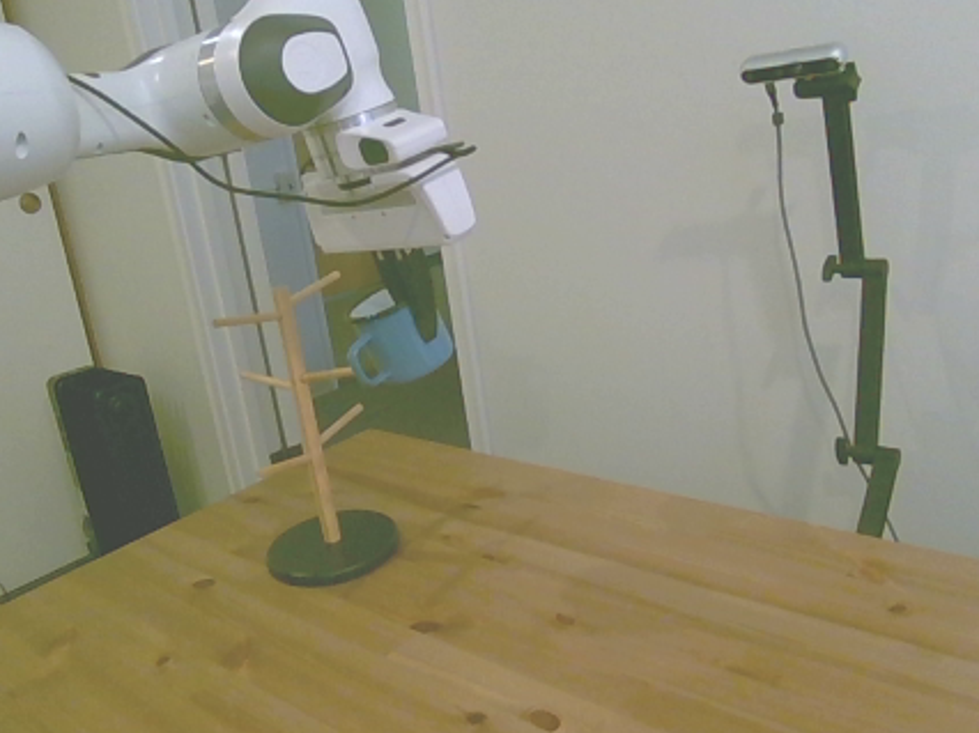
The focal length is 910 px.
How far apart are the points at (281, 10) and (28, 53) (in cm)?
23.0
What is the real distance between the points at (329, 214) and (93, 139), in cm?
24.0
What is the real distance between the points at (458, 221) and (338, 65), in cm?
15.8
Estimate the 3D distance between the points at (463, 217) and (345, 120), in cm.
12.8
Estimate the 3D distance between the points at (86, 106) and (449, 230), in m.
0.291
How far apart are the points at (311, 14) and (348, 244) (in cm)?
22.8
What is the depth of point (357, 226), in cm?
84.7
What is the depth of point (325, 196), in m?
0.864
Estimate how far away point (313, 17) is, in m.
0.714
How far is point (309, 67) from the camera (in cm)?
69.8
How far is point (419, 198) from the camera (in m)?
0.772
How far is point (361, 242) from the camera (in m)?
0.854
